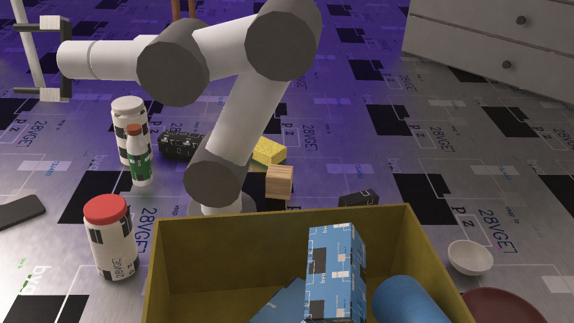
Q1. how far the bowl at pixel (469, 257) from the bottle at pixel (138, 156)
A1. 0.702 m

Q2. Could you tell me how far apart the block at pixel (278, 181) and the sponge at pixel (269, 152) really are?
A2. 0.128 m

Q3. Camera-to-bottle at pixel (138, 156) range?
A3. 0.987 m

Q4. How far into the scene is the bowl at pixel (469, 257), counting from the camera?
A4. 0.882 m

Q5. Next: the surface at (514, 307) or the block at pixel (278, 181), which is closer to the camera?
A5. the surface at (514, 307)

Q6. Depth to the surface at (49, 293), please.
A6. 0.779 m

